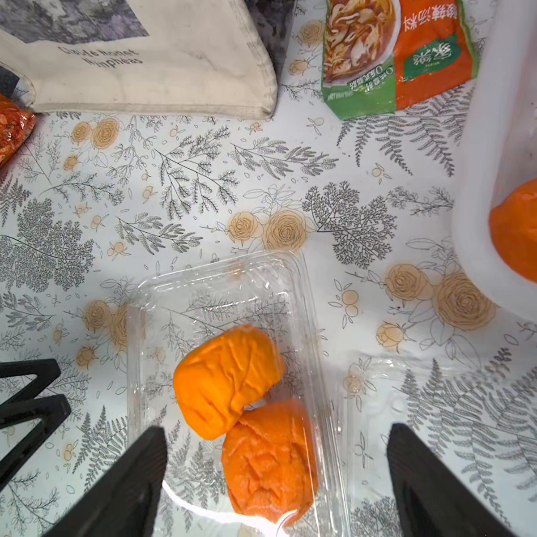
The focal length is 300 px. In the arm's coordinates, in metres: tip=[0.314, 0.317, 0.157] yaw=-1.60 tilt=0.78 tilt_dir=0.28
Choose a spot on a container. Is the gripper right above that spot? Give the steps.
Container: pixel (249, 289)
Spot straight below the gripper: (328, 394)
Error right in the picture ≈ -0.065 m
Error up in the picture ≈ 0.079 m
Picture right, in the arm's axes = (cos(yaw), sin(yaw)) = (cos(-1.60), sin(-1.60)) = (-0.029, -1.000)
Picture up, in the arm's axes = (-sin(yaw), cos(yaw)) = (1.000, -0.029)
Move = error right × picture right + error up × picture up = -0.065 × (-0.029, -1.000) + 0.079 × (1.000, -0.029) = (0.081, 0.063) m
New position = tip + move = (0.314, 0.317) + (0.081, 0.063) = (0.395, 0.380) m
Distance to move = √(0.081² + 0.063²) = 0.103 m
Lined up (within 0.02 m)? 0.103 ≥ 0.02, so no
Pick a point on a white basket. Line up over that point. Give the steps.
White basket: pixel (535, 131)
Spot straight below the gripper: (328, 394)
Error right in the picture ≈ 0.161 m
Error up in the picture ≈ 0.178 m
Picture right, in the arm's axes = (cos(yaw), sin(yaw)) = (cos(-1.60), sin(-1.60)) = (-0.029, -1.000)
Picture up, in the arm's axes = (-sin(yaw), cos(yaw)) = (1.000, -0.029)
Move = error right × picture right + error up × picture up = 0.161 × (-0.029, -1.000) + 0.178 × (1.000, -0.029) = (0.173, -0.166) m
New position = tip + move = (0.314, 0.317) + (0.173, -0.166) = (0.487, 0.151) m
Distance to move = √(0.173² + (-0.166)²) = 0.240 m
Lined up before the move (within 0.02 m)? 0.240 ≥ 0.02, so no
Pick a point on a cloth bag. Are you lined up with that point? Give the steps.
Cloth bag: pixel (136, 57)
Spot straight below the gripper: (328, 394)
Error right in the picture ≈ -0.164 m
Error up in the picture ≈ 0.286 m
Picture right, in the arm's axes = (cos(yaw), sin(yaw)) = (cos(-1.60), sin(-1.60)) = (-0.029, -1.000)
Picture up, in the arm's axes = (-sin(yaw), cos(yaw)) = (1.000, -0.029)
Move = error right × picture right + error up × picture up = -0.164 × (-0.029, -1.000) + 0.286 × (1.000, -0.029) = (0.291, 0.156) m
New position = tip + move = (0.314, 0.317) + (0.291, 0.156) = (0.605, 0.473) m
Distance to move = √(0.291² + 0.156²) = 0.330 m
Lined up (within 0.02 m)? 0.330 ≥ 0.02, so no
